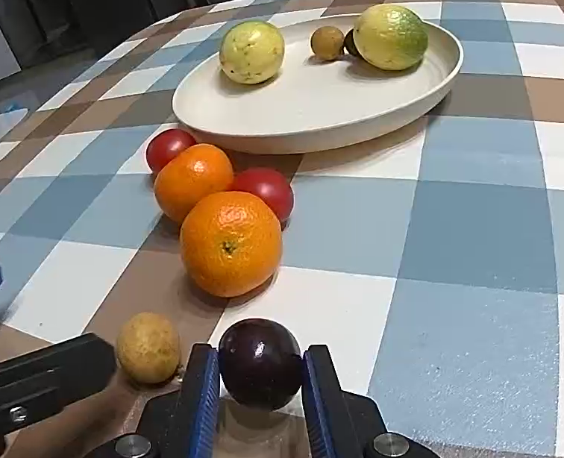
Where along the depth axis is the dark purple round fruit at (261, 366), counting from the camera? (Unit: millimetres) 113
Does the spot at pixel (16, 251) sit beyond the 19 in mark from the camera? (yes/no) No
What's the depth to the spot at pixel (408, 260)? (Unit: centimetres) 18.3
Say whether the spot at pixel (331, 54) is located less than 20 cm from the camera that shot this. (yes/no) No
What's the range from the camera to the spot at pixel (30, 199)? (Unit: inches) 12.3
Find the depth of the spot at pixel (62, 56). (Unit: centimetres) 263.0
